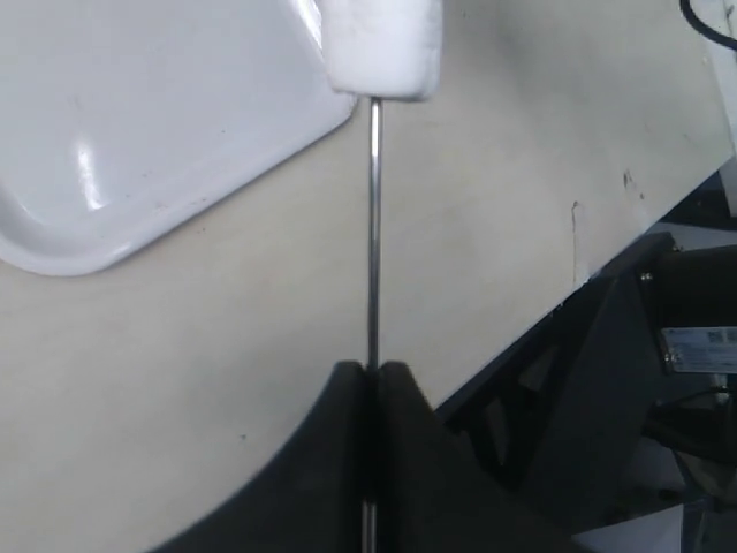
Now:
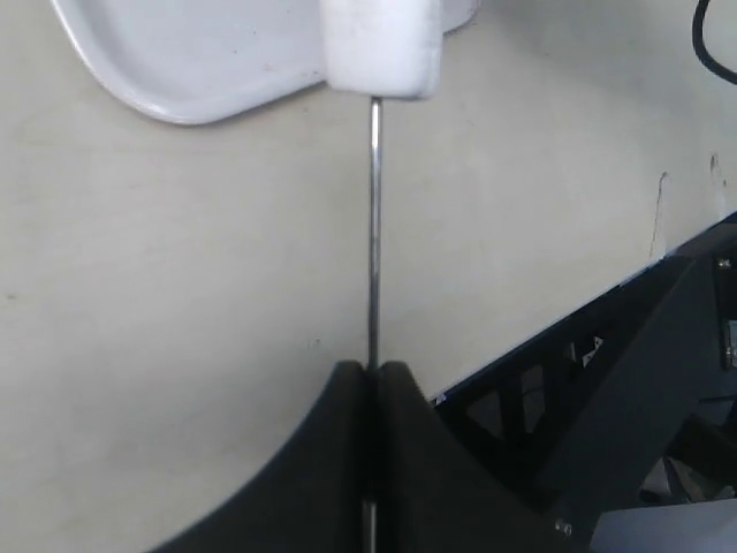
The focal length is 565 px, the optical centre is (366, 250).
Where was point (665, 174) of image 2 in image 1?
[576, 203]
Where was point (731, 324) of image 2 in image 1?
[664, 332]
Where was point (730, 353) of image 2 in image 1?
[669, 359]
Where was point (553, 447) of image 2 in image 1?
[522, 476]
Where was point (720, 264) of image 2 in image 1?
[642, 278]
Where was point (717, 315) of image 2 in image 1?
[649, 325]
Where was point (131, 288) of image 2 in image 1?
[54, 431]
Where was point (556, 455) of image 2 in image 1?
[526, 483]
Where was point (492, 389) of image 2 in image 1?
[462, 426]
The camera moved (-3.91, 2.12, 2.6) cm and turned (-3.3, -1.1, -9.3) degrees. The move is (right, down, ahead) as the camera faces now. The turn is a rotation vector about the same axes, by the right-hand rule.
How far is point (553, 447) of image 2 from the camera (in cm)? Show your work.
Same point in image 1: (522, 476)
Lens distortion: small
With the camera's turn undone = (522, 476) rotated by (3.3, 1.1, 9.3) degrees = (495, 463)
Shift in x = 495 − 553 = -58 px
Pixels from centre = 495 − 366 = 129 px
Depth = (focal length × move right − pixels from centre × move ahead) ÷ shift = (565 × (-3.91) − 129 × 2.6) ÷ (-58) = (-2209.15 − 335.4) ÷ (-58) = -2544.55 ÷ (-58) = 43.9 cm
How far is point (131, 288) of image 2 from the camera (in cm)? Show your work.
Same point in image 1: (54, 431)
Lens distortion: small
With the camera's turn undone = (54, 431) rotated by (3.3, 1.1, 9.3) degrees = (50, 344)
Shift in x = 50 − 131 = -81 px
Pixels from centre = 50 − 366 = -316 px
Depth = (focal length × move right − pixels from centre × move ahead) ÷ shift = (565 × (-3.91) − (-316) × 2.6) ÷ (-81) = (-2209.15 − (-821.6)) ÷ (-81) = -1387.55 ÷ (-81) = 17.1 cm
